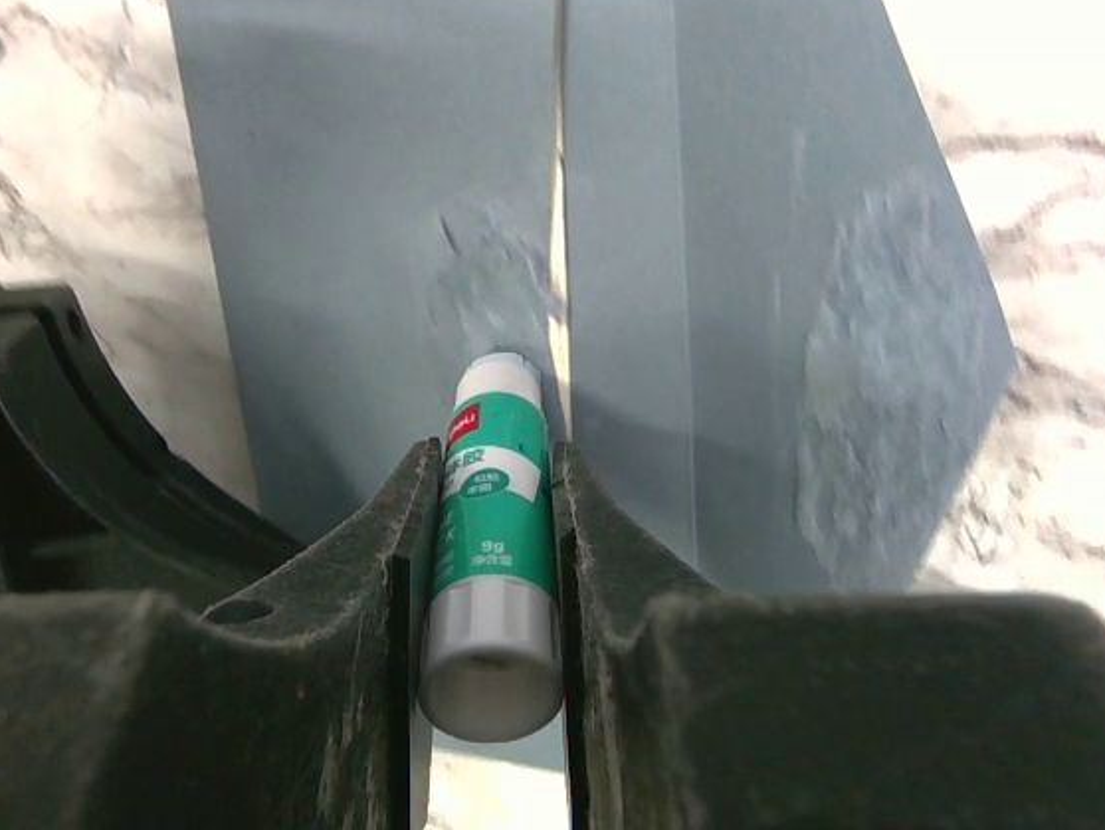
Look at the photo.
I'm curious how wide the small white cap at pixel <490, 686> is. [cm] Reply in plain English.
The small white cap at pixel <490, 686> is roughly 1.7 cm across.
For this image, determine the depth of the small white cap at pixel <490, 686>. [cm] Reply in plain English.
The camera is separated from the small white cap at pixel <490, 686> by 9.8 cm.
